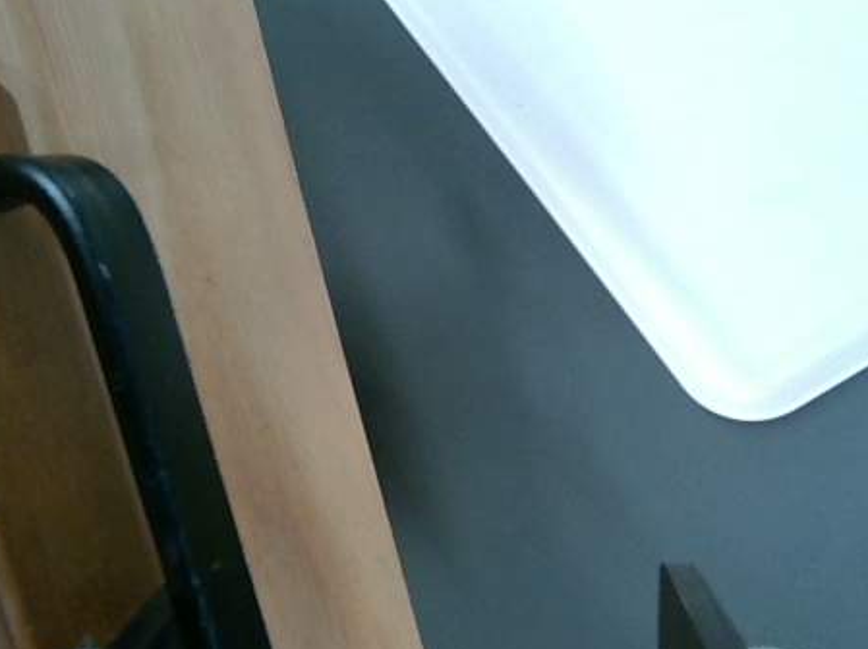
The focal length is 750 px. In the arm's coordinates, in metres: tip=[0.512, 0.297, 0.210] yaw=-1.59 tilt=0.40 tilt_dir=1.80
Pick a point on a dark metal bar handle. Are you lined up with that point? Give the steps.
Dark metal bar handle: pixel (93, 215)
Spot straight below the gripper: (638, 331)
Gap right in the picture: about -0.036 m
Gap up in the picture: about 0.077 m
Picture right, in the arm's axes = (cos(yaw), sin(yaw)) = (cos(-1.59), sin(-1.59)) = (-0.019, -1.000)
Picture up, in the arm's axes = (-sin(yaw), cos(yaw)) = (1.000, -0.019)
Move = gap right * picture right + gap up * picture up = -0.036 * (-0.019, -1.000) + 0.077 * (1.000, -0.019) = (0.078, 0.035) m
Goal = tip + move = (0.512, 0.297) + (0.078, 0.035) = (0.590, 0.332) m
Length of the move = sqrt(0.078^2 + 0.035^2) = 0.085 m
Lined up (within 0.02 m)? 0.085 >= 0.02, so no
